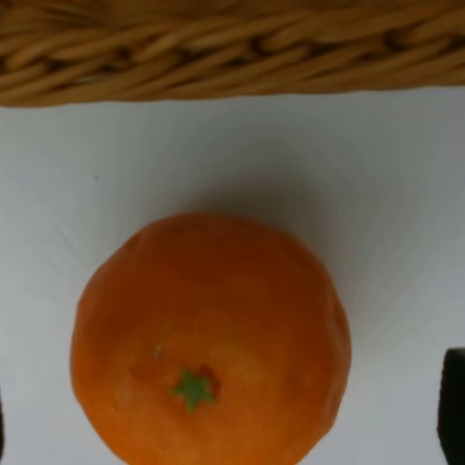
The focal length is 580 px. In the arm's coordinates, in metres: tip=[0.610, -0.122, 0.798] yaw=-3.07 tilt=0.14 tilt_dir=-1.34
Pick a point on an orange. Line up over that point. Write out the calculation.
Orange: at (209, 340)
Spot straight below the gripper: (220, 350)
Error right in the image ≈ -0.003 m
Error up in the image ≈ 0.002 m
Image right, in the arm's axes = (cos(yaw), sin(yaw)) = (cos(-3.07), sin(-3.07)) = (-0.997, -0.072)
Image up, in the arm's axes = (-sin(yaw), cos(yaw)) = (0.072, -0.997)
Move = error right * image right + error up * image up = -0.003 * (-0.997, -0.072) + 0.002 * (0.072, -0.997) = (0.003, -0.002) m
New position = tip + move = (0.610, -0.122) + (0.003, -0.002) = (0.613, -0.124) m
Distance to move = sqrt(0.003^2 + (-0.002)^2) = 0.004 m
Lined up to begin with (within 0.02 m)? 0.004 < 0.02, so yes
